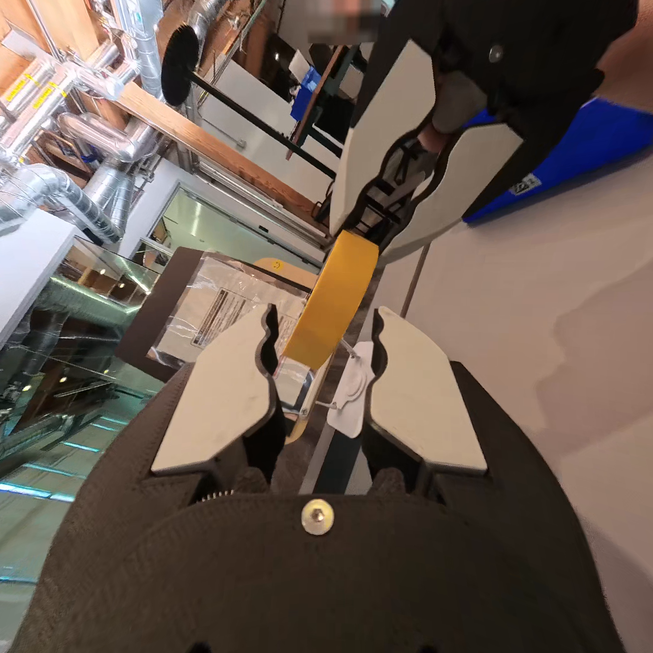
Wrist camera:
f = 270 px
Question: How far off is the blue bin near column 583, row 152 from whoever took this picture?
Answer: 359 millimetres

Question: If you measured straight from the stand near column 353, row 395 to the blue bin near column 583, row 152 with a ruler, what would you get?
Answer: 549 millimetres

Question: What is the depth value of the stand near column 353, row 395?
Answer: 635 millimetres

Question: For point column 268, row 201 and point column 325, row 113, whose distance to the camera is larger?
Answer: point column 268, row 201

Question: Depth reading at point column 112, row 488?
Answer: 57 millimetres

Question: Nearer to camera: point column 261, row 180, or point column 463, row 184?
Answer: point column 463, row 184

Question: What's the distance to point column 434, row 325 from the camera position?
Answer: 517 millimetres

Question: Estimate the distance between the camera and point column 206, row 324.
Answer: 535 millimetres

